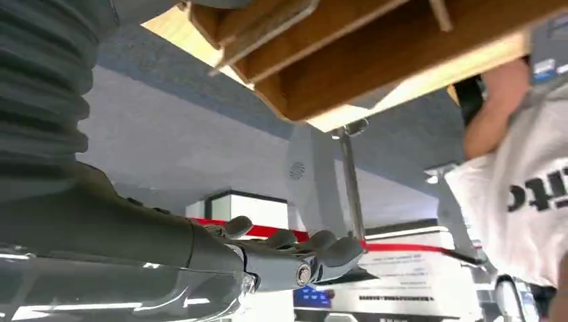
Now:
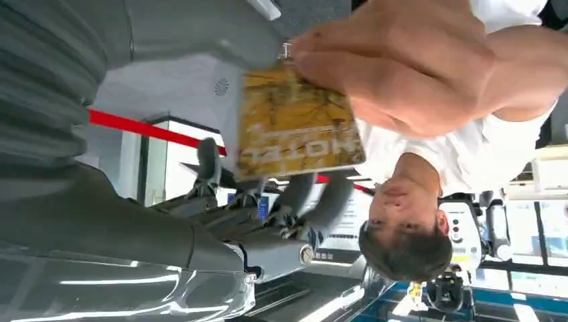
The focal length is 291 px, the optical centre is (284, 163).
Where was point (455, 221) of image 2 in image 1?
out of view
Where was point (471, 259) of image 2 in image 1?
out of view
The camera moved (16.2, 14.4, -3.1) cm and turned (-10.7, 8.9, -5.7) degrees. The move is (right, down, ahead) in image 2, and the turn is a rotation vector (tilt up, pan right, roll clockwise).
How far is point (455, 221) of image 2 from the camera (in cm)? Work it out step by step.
Same point in image 1: out of view, so can't triangulate
Depth by eye ≈ 159.6 cm
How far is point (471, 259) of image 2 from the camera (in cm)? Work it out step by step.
Same point in image 1: out of view, so can't triangulate
Depth by eye ≈ 157.9 cm
